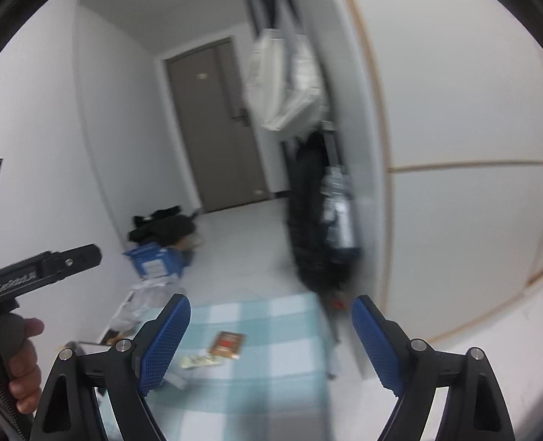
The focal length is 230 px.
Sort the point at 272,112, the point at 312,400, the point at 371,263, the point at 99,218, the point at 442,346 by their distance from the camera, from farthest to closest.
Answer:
the point at 99,218, the point at 442,346, the point at 272,112, the point at 371,263, the point at 312,400

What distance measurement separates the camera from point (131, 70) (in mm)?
1497

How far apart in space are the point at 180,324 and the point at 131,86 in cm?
226.9

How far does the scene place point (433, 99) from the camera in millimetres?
283

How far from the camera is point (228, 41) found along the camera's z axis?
1953 millimetres

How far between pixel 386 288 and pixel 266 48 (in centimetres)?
64.3

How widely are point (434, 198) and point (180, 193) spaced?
2.412 m

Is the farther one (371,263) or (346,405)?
(346,405)

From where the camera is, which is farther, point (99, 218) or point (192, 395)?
point (99, 218)

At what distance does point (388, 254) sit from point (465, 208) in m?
0.210

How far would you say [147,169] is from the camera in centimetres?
175.7

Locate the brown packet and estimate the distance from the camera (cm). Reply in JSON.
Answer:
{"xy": [227, 344], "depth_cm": 40.2}

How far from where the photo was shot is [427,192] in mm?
349

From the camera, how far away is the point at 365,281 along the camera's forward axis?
1.660ft

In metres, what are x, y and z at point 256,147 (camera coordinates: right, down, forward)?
(-0.163, -0.802, 2.424)

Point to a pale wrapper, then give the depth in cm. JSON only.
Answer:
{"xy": [201, 361], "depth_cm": 36.5}

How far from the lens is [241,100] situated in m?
2.227

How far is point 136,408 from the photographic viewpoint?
0.039 metres

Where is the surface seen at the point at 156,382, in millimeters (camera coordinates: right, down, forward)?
(-44, 60, 62)
